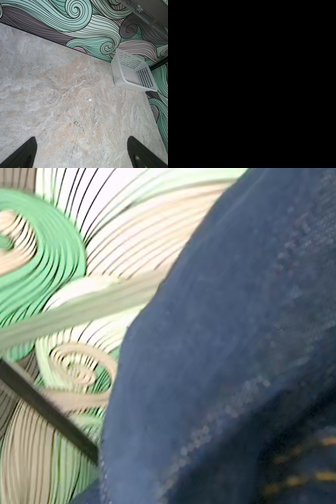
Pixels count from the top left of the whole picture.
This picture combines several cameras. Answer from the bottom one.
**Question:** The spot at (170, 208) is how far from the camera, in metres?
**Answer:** 0.532 m

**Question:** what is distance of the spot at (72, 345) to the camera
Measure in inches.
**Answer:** 31.1 in

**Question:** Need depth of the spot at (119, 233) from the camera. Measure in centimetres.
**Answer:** 58.5 cm

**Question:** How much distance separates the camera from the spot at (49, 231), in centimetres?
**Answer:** 61.5 cm

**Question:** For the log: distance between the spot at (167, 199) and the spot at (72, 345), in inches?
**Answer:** 14.2 in

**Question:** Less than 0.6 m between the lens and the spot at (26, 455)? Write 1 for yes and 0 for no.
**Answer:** 0

